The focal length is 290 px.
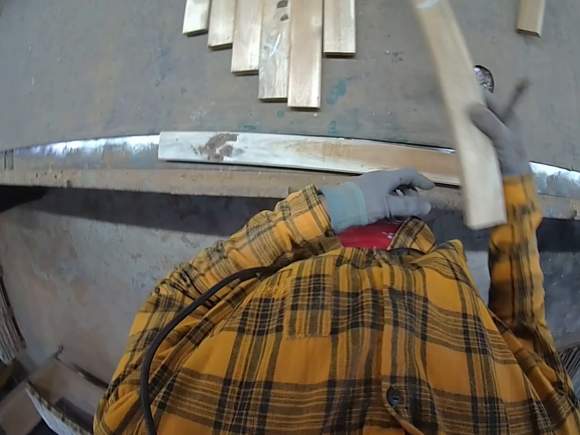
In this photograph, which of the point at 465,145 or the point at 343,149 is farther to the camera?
the point at 343,149

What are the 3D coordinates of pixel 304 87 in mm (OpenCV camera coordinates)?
(21, -200, 414)

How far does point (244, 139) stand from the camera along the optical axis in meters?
0.447

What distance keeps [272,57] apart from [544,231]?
4.875 feet

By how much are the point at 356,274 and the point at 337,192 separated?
0.117 meters

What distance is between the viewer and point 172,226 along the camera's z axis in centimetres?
144.2

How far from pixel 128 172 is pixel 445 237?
134.2 centimetres

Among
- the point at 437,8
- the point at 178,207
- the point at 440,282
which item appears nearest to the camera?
the point at 440,282

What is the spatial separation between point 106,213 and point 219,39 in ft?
4.925

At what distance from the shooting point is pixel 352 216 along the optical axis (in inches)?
11.84

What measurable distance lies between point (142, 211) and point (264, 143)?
126.7 cm

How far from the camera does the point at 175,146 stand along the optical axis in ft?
1.526

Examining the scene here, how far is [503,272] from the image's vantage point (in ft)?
0.984

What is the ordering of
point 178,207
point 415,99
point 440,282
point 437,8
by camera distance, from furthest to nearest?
point 178,207
point 415,99
point 437,8
point 440,282

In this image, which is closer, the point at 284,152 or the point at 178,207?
the point at 284,152

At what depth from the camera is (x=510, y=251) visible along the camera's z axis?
285 millimetres

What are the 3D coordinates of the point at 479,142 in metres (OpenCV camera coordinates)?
(0.210, -0.083, 0.265)

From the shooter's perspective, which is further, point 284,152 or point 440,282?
point 284,152

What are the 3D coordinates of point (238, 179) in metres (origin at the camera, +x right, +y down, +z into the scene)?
(-0.086, -0.063, 0.477)

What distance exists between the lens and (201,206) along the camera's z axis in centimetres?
142.2

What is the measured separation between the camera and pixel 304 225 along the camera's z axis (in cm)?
30.9

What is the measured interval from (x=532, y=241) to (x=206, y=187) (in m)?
0.501

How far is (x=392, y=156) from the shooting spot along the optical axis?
1.373 feet
